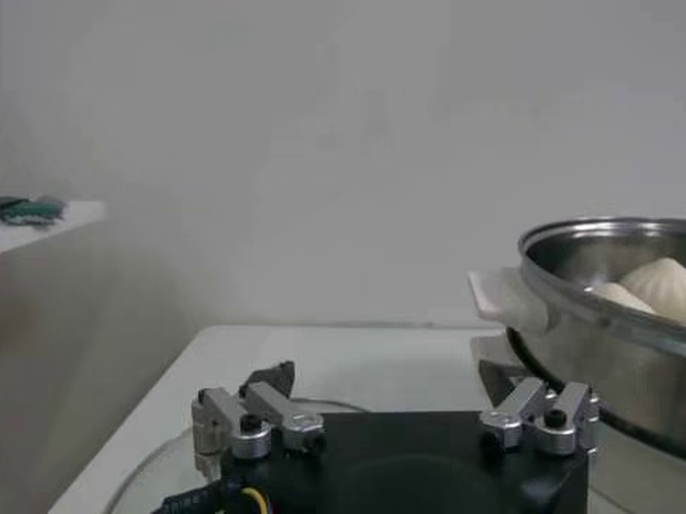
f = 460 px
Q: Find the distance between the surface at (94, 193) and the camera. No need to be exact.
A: 70 cm.
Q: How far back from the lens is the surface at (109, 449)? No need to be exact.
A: 47 cm.
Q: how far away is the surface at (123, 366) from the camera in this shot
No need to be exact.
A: 79 cm.
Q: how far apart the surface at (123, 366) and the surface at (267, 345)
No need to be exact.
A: 29 cm.
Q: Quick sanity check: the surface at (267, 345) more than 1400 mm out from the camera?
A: No.
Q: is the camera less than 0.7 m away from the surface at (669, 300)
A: Yes.
